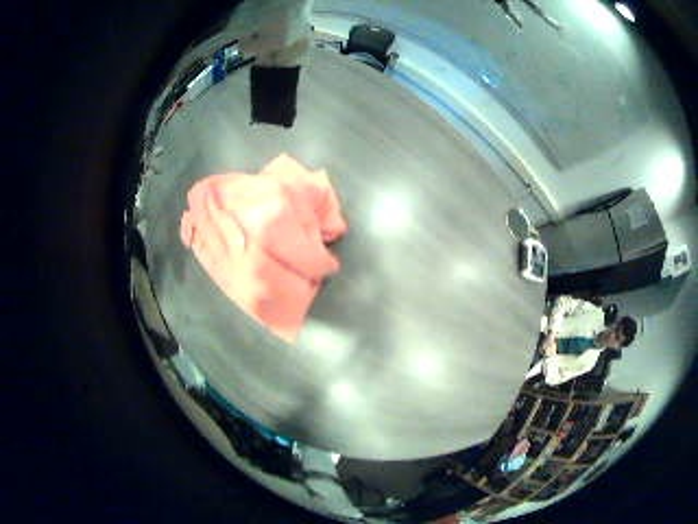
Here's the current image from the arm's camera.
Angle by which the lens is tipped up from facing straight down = 7 degrees
